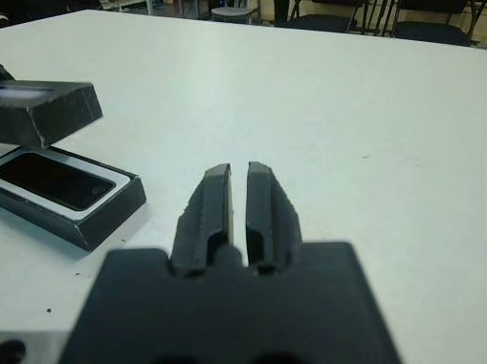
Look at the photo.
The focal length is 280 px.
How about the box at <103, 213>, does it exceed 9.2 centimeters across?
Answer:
Nope
